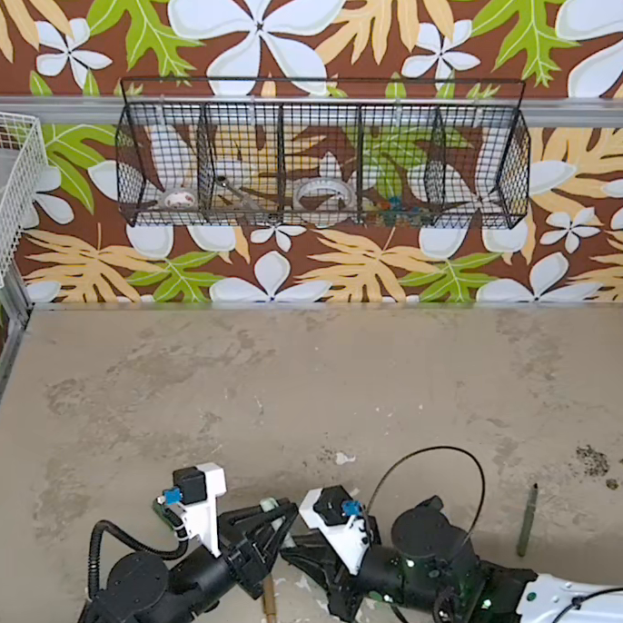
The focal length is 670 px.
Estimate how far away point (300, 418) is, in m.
1.07
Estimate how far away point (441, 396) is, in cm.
110.1
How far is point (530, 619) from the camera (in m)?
0.58
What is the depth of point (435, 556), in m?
0.60
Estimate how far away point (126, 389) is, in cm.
111.5
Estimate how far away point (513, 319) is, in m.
1.21
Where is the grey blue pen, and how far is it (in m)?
(523, 538), 0.942 m
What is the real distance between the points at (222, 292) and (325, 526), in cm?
67.6
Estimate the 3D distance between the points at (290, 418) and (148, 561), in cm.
47.9
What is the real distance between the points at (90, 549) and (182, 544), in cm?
10.9
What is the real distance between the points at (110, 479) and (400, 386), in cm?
48.9
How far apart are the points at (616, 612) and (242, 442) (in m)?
0.62
